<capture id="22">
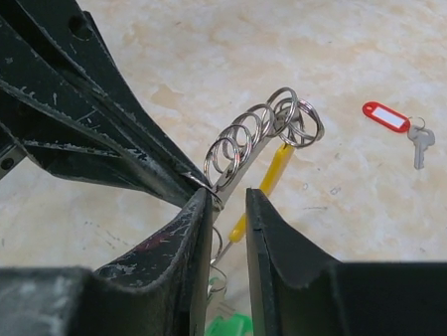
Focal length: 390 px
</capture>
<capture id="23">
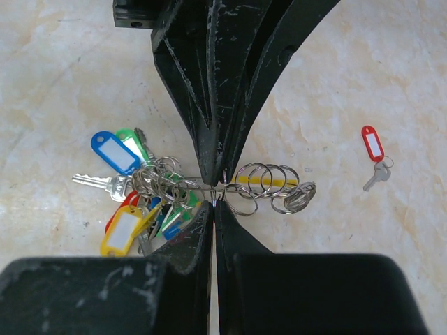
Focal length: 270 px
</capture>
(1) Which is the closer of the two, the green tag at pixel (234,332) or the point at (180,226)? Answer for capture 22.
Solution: the point at (180,226)
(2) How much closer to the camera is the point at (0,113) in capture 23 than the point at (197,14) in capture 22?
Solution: 0.267 metres
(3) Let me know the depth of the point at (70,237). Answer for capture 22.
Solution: about 0.296 metres
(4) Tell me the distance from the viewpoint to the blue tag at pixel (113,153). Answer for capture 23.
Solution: about 0.237 metres
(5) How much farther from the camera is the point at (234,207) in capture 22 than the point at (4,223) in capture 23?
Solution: 0.103 metres
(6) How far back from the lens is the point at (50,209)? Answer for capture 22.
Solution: about 0.312 metres
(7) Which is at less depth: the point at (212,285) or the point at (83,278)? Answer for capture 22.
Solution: the point at (83,278)
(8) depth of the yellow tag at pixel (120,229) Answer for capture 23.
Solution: about 0.226 metres
